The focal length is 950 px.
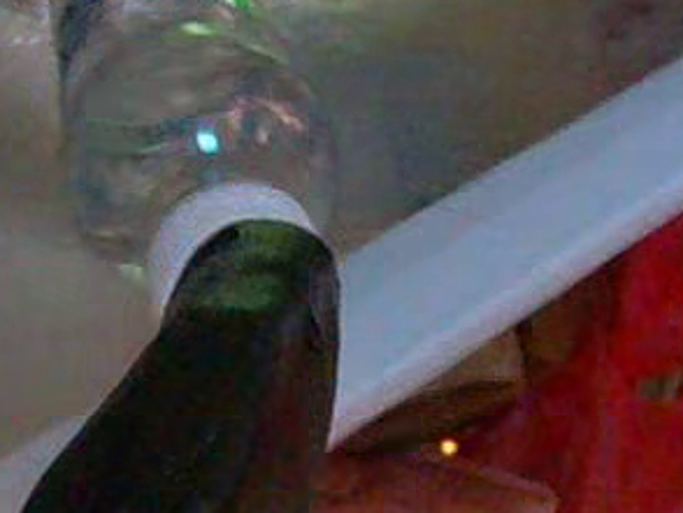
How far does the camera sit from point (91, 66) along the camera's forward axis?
204 mm

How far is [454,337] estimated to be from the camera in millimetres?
185

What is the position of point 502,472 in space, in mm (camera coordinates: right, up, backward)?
(58, -78, -341)

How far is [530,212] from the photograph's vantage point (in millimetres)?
204

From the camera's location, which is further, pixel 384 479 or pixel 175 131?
pixel 384 479

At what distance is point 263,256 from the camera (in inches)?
3.65

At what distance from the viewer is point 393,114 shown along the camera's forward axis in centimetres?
24.8

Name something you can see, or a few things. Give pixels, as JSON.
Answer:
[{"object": "clear water bottle", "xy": [180, 112]}]

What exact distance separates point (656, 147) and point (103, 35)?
12.4 cm

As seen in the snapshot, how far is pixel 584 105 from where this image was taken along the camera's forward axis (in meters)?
0.23

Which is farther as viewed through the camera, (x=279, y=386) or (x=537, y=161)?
(x=537, y=161)

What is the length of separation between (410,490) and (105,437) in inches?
10.56

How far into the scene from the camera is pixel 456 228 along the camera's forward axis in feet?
0.67

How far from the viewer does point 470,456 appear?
0.35m

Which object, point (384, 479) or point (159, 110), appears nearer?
point (159, 110)

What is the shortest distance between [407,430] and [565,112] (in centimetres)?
14.3

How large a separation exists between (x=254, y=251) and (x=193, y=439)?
0.097 ft

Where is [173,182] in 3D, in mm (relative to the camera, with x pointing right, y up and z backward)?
(-31, 14, -181)
